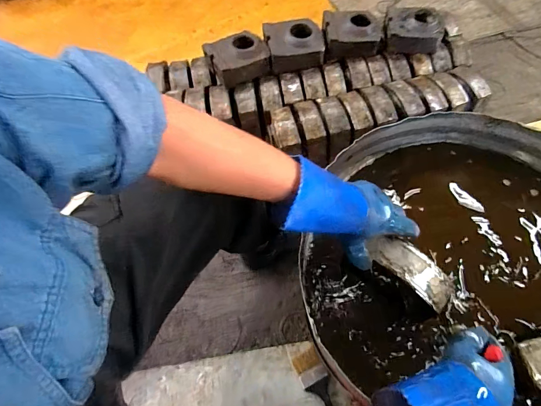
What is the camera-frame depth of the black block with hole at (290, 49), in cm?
110.0
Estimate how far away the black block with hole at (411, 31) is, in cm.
111.9
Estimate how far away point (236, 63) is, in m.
1.039
